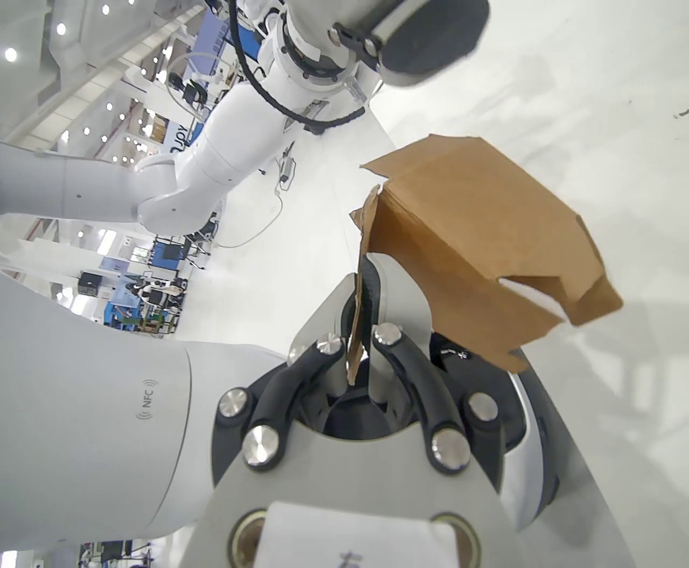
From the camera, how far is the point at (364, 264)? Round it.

Somewhere near 12 centimeters.

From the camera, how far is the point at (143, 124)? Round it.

Somewhere near 469 centimeters.

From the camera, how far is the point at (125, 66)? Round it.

Somewhere near 430 centimeters.

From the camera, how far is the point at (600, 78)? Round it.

Somewhere near 23 centimeters.

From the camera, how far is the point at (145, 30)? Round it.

Somewhere near 445 centimeters.

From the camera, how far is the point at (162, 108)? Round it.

Somewhere near 460 centimeters.

